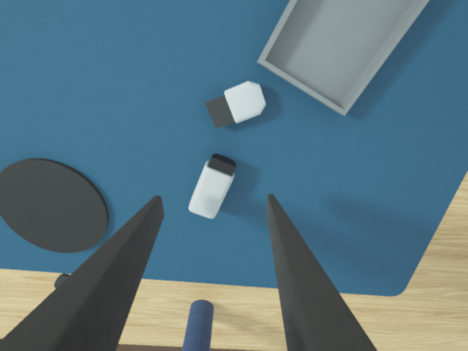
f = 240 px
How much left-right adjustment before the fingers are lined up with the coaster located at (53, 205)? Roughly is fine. Left 6 inches
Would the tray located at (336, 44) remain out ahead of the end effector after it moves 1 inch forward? Yes
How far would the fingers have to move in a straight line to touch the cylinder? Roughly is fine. ~6 inches
